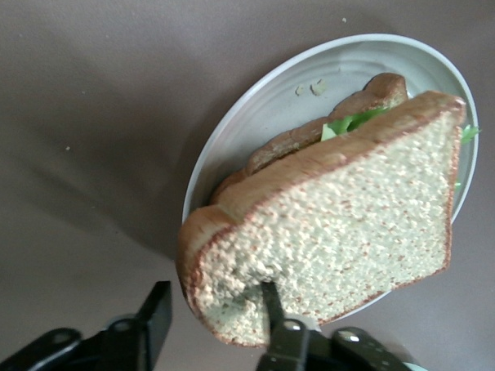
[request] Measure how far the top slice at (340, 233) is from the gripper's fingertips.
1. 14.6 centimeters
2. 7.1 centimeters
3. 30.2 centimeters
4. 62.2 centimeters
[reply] 2.
